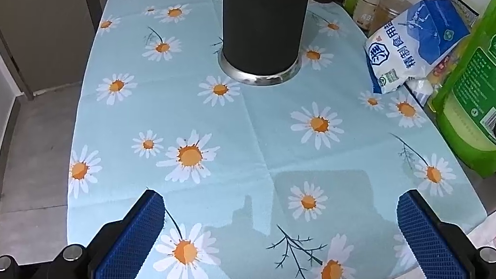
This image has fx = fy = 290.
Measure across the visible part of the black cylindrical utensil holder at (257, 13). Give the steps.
True size ≈ 10.0 cm
Endpoints: (222, 9), (304, 19)
Apparent size = √((304 - 222)² + (19 - 9)²) = 83 px
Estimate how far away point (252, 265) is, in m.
0.234
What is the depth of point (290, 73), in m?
0.399
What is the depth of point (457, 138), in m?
0.338
